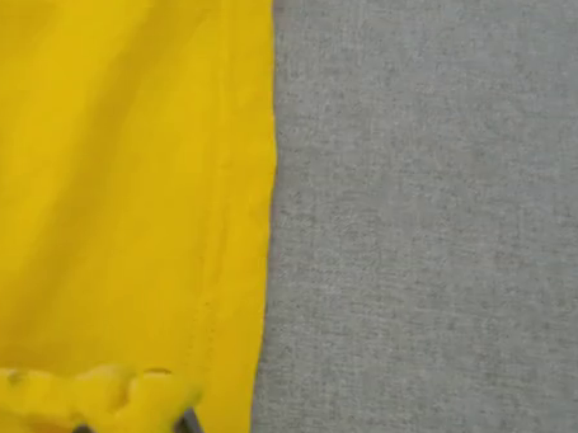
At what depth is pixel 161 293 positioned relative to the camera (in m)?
0.162

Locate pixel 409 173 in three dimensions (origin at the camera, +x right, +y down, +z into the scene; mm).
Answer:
(35, -12, 205)

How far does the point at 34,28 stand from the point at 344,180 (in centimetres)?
10.7

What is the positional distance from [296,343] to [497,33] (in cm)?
14.4

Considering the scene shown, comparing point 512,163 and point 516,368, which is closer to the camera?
point 516,368

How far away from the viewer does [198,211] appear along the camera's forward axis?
0.177 m

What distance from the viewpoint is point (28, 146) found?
169mm

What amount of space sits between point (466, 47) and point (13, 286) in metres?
0.175

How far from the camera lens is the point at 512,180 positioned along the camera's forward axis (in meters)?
0.213

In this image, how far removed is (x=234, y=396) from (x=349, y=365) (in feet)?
0.108

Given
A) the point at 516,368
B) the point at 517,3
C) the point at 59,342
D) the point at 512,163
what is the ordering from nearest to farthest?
the point at 59,342
the point at 516,368
the point at 512,163
the point at 517,3

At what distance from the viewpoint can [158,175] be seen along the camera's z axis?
18.1 centimetres

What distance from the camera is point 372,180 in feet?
0.658

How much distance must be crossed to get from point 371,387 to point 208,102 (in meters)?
0.096

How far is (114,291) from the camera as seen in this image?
6.23 inches

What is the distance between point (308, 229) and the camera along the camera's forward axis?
186 mm

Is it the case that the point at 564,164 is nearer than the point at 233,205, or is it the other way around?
the point at 233,205

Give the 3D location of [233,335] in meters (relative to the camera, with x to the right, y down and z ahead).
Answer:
(-0.014, 0.031, 0.160)

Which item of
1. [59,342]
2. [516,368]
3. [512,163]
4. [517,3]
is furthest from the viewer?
[517,3]

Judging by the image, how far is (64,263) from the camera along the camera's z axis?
0.507ft

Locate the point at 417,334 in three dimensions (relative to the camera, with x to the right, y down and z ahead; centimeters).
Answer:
(3.3, 3.2, 17.7)

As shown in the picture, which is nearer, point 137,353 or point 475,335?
point 137,353

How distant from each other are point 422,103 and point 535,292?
0.228 feet
